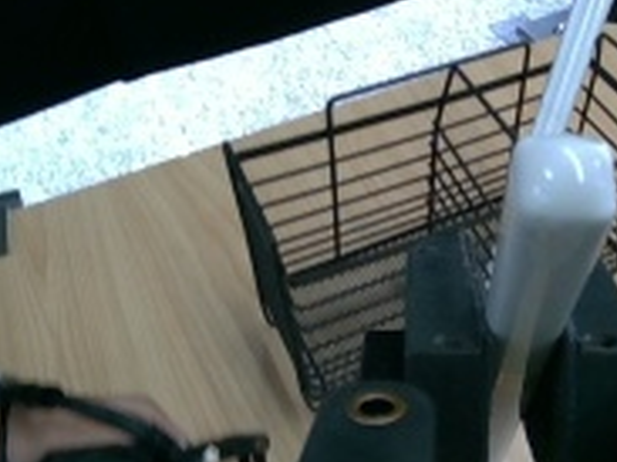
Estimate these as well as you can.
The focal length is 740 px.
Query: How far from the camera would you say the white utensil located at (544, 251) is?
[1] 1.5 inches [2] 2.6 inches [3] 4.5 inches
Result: [2] 2.6 inches
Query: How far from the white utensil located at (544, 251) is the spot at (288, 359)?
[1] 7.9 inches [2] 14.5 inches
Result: [2] 14.5 inches
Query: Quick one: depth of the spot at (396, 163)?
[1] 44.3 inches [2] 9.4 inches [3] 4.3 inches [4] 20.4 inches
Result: [4] 20.4 inches
